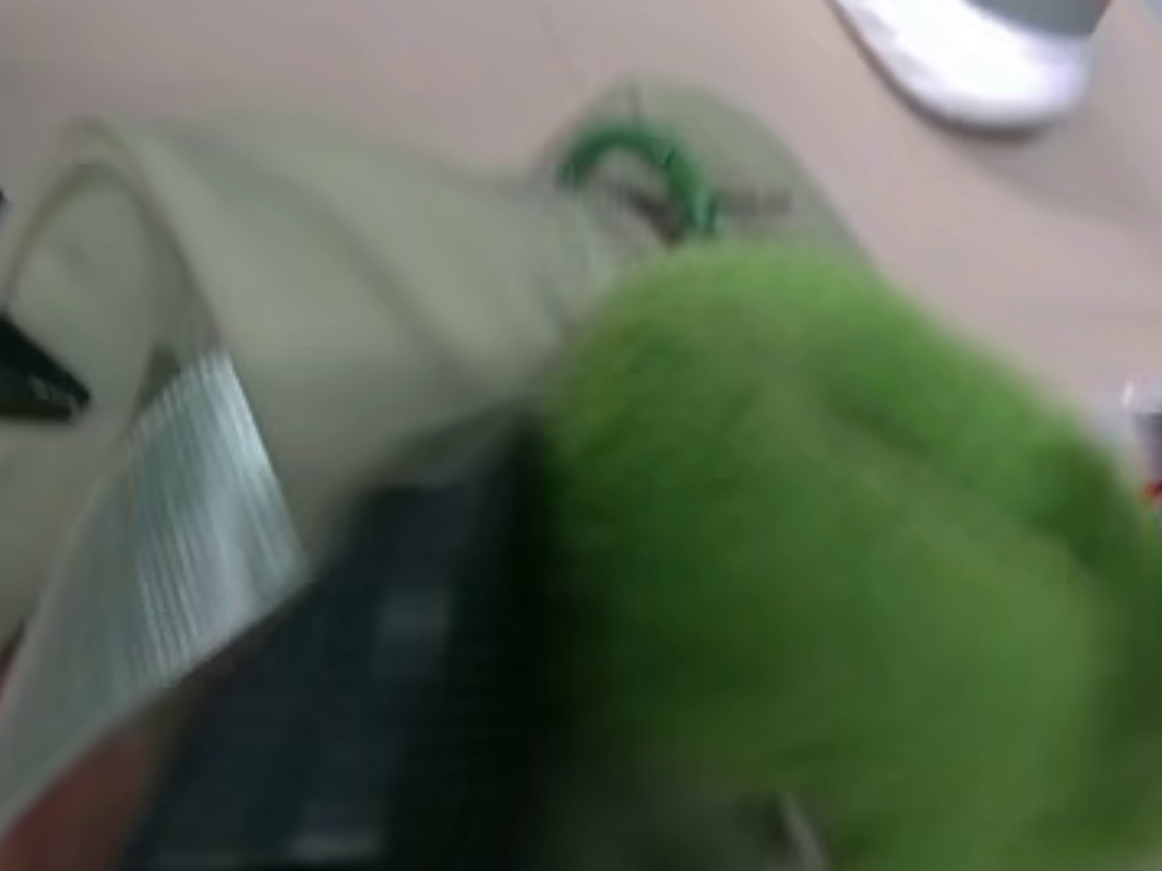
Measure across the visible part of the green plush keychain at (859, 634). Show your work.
Actual size: about 3.5 cm
Endpoints: (761, 787), (1024, 380)
Size in pixels = sqrt((1024 - 761)^2 + (787 - 380)^2) = 485 px
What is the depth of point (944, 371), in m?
0.093
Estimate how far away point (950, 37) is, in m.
0.441
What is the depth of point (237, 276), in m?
0.103
